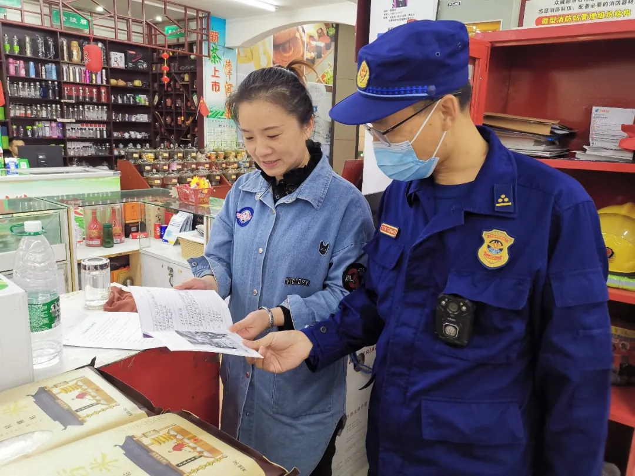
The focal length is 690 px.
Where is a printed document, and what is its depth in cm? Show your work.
Position in the image: (189, 320)
Opposite edges: (130, 291), (260, 355)
Size in pixels = √((260 - 130)² + (355 - 291)²) = 145 px
Actual size ≈ 25.5 cm
Depth = focal length · actual size / size in pixels = 690 · 25.5 / 145 = 121.3 cm
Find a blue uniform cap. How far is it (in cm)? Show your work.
Position in the image: (407, 69)
Opposite edges: (331, 116), (467, 32)
Size in pixels = √((467 - 331)² + (116 - 32)²) = 160 px
Actual size ≈ 24.7 cm
Depth = focal length · actual size / size in pixels = 690 · 24.7 / 160 = 106.5 cm
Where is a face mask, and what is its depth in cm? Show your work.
Position in the image: (405, 158)
Opposite edges: (379, 167), (444, 137)
Size in pixels = √((444 - 379)² + (167 - 137)²) = 72 px
Actual size ≈ 12.0 cm
Depth = focal length · actual size / size in pixels = 690 · 12.0 / 72 = 115.0 cm
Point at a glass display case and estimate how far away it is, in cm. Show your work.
Position in the image: (136, 234)
Opposite edges: (42, 198), (207, 239)
Size in pixels = √((207 - 42)² + (239 - 198)²) = 170 px
Actual size ≈ 70.5 cm
Depth = focal length · actual size / size in pixels = 690 · 70.5 / 170 = 286.1 cm
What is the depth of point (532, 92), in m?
1.85
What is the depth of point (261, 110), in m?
1.33
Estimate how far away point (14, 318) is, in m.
1.14
